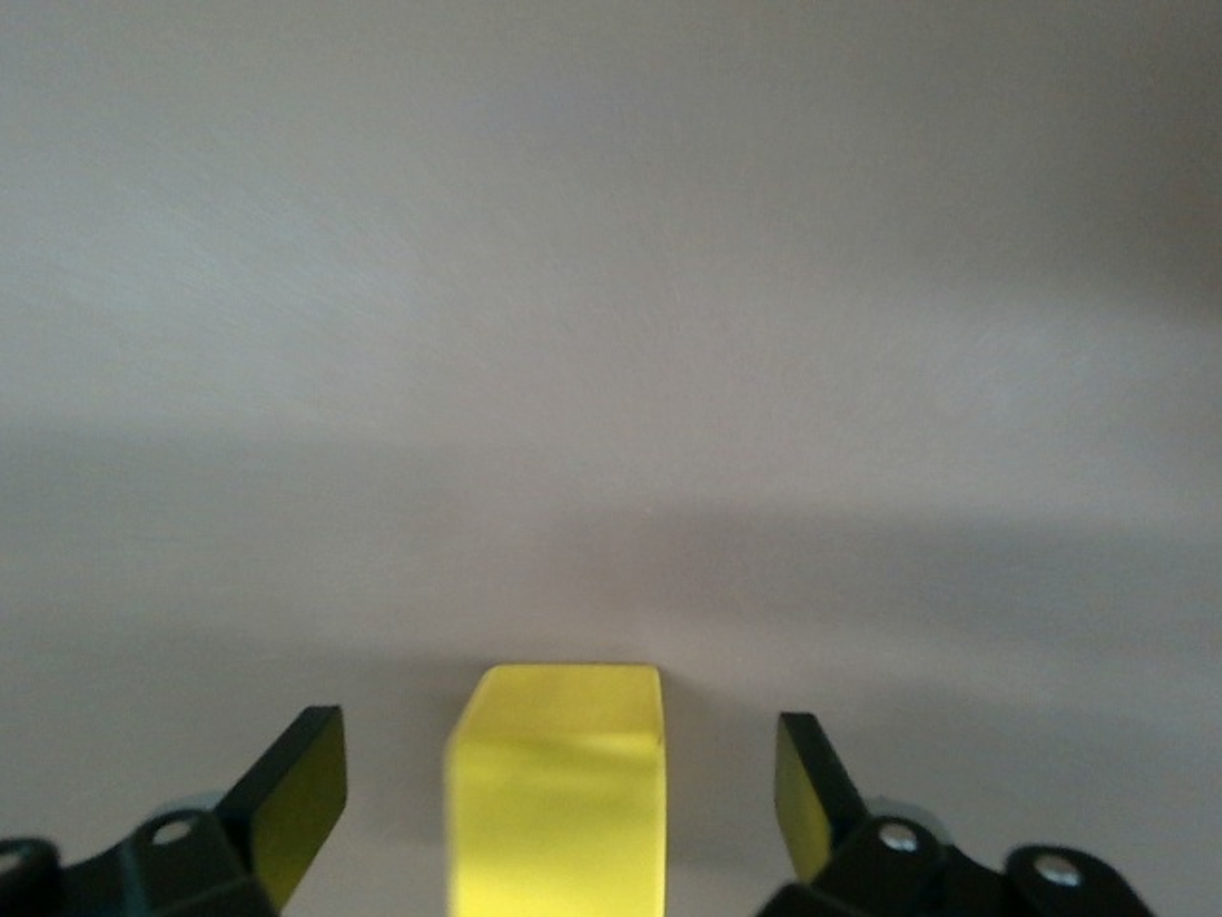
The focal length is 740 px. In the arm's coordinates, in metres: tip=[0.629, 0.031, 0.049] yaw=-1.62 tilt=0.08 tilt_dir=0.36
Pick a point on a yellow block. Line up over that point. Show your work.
Yellow block: pixel (558, 788)
Spot straight below the gripper: (569, 722)
Error right in the picture ≈ -0.002 m
Error up in the picture ≈ -0.012 m
Picture right, in the arm's axes = (cos(yaw), sin(yaw)) = (cos(-1.62), sin(-1.62)) = (-0.049, -0.999)
Picture up, in the arm's axes = (-sin(yaw), cos(yaw)) = (0.999, -0.049)
Move = error right × picture right + error up × picture up = -0.002 × (-0.049, -0.999) + (-0.012) × (0.999, -0.049) = (-0.012, 0.003) m
Target = tip + move = (0.629, 0.031) + (-0.012, 0.003) = (0.617, 0.034) m
Distance to move = √((-0.012)² + 0.003²) = 0.012 m
Lined up already (within 0.02 m)? 0.012 < 0.02, so yes
